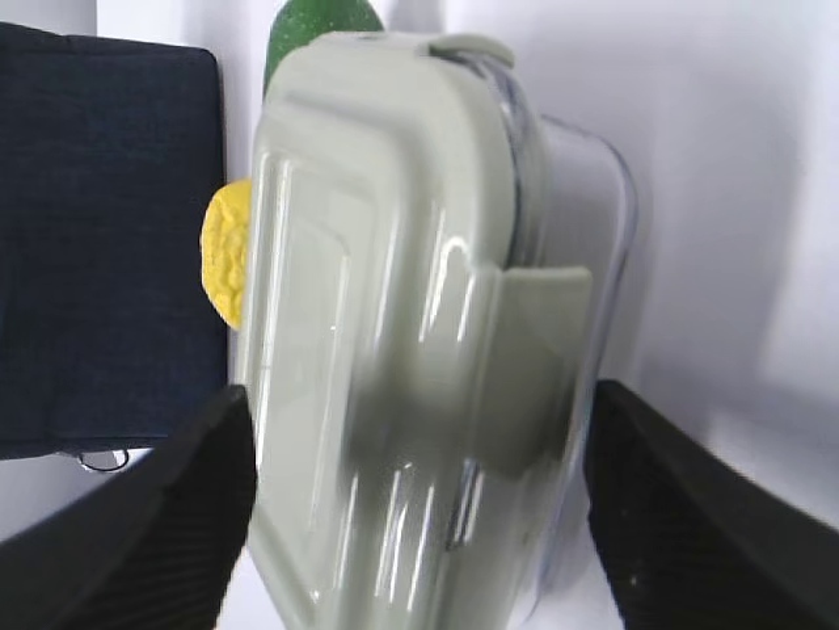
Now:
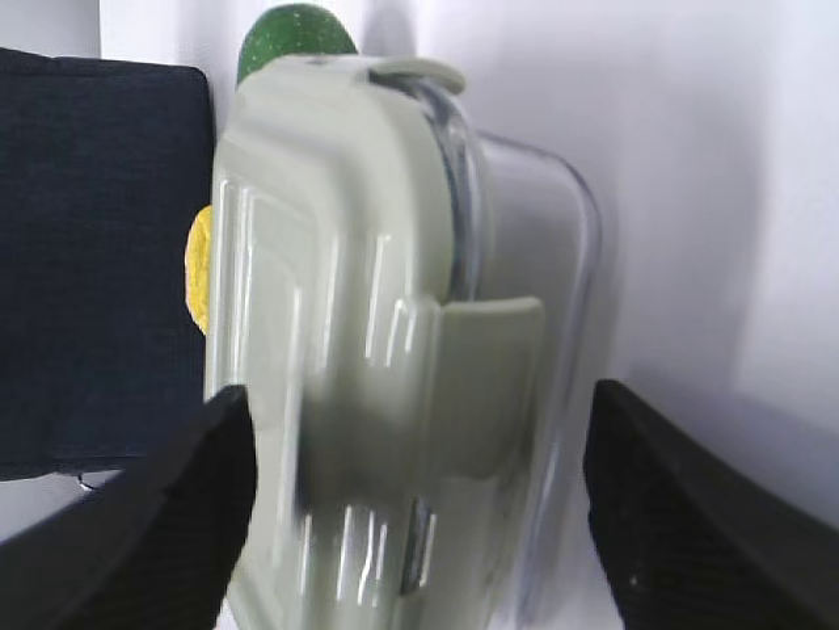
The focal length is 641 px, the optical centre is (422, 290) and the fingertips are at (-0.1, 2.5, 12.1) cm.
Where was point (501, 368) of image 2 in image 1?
[552, 334]
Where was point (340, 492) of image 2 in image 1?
[388, 456]
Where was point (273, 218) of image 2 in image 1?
[321, 190]
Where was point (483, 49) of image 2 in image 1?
[518, 32]
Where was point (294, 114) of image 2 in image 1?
[346, 89]
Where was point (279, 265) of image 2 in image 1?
[325, 238]
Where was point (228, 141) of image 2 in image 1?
[271, 114]
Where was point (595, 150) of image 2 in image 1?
[634, 132]
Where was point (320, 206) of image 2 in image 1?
[377, 177]
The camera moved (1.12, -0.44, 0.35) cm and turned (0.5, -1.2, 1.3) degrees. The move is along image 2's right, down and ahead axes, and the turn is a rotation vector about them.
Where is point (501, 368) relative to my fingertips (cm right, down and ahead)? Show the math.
Same point in image 1: (552, 334)
Lens distortion: small
Without the rotation = (552, 334) rotated by (-0.5, 1.2, -1.3) degrees = (567, 337)
Shift in x = 567 - 501 = 66 px
Pixels from centre = 567 - 422 = 145 px
Depth = (focal length * move right - pixels from centre * move ahead) / shift = (641 * 1.12 - 145 * 0.35) / 66 = (717.92 - 50.75) / 66 = 667.17 / 66 = 10.1 cm
Right of the camera = (x - centre x) * depth / focal length = (501 - 422) * 10.1 / 641 = 1.2 cm
Down from the camera = (y - centre y) * depth / focal length = (368 - 290) * 10.1 / 641 = 1.2 cm
Offset = (right, down, depth) - fingertips = (1.2, 1.2, 10.1) - (-0.1, 2.5, 12.1) = (1.3, -1.3, -2.0) cm
Would the fingertips close on that exact spot? no
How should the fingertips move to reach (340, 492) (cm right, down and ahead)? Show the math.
Same point in image 1: (388, 456)
Lens distortion: small
Without the rotation = (388, 456) rotated by (-0.5, 1.2, -1.3) degrees = (405, 462)
Shift in x = 405 - 340 = 65 px
Pixels from centre = 405 - 422 = -17 px
Depth = (focal length * move right - pixels from centre * move ahead) / shift = (641 * 1.12 - (-17) * 0.35) / 65 = (717.92 - (-5.95)) / 65 = 723.87 / 65 = 11.1 cm
Right of the camera = (x - centre x) * depth / focal length = (340 - 422) * 11.1 / 641 = -1.4 cm
Down from the camera = (y - centre y) * depth / focal length = (492 - 290) * 11.1 / 641 = 3.5 cm
Offset = (right, down, depth) - fingertips = (-1.4, 3.5, 11.1) - (-0.1, 2.5, 12.1) = (-1.3, 1.0, -1.0) cm
Would the fingertips close on that exact spot? yes
